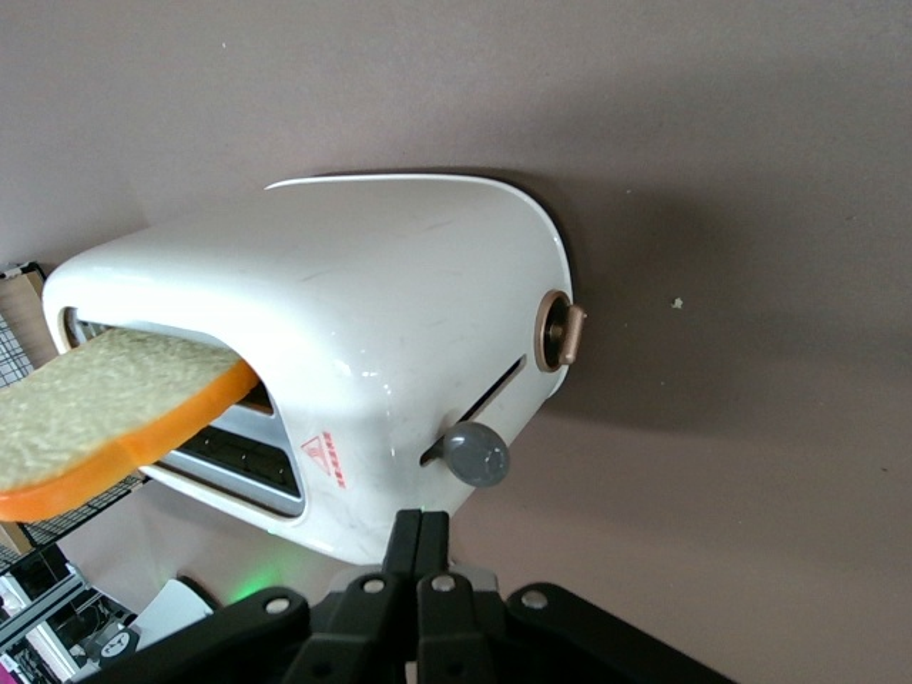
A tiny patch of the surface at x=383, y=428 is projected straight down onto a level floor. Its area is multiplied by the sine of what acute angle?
46 deg.

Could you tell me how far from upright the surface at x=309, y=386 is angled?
82 deg.

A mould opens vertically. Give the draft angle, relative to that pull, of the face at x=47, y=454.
9 deg.

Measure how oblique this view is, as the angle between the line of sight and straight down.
42 deg.

